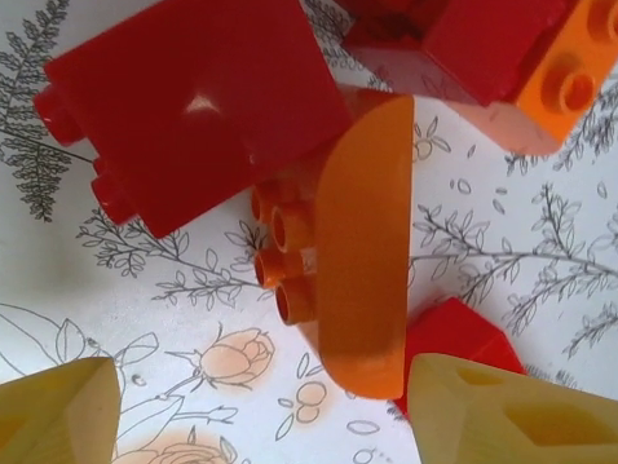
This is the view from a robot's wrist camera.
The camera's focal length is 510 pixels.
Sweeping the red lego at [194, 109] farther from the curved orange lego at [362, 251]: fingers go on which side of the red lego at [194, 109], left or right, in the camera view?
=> Right
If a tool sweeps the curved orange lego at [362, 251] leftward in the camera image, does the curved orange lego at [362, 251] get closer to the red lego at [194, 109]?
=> Yes
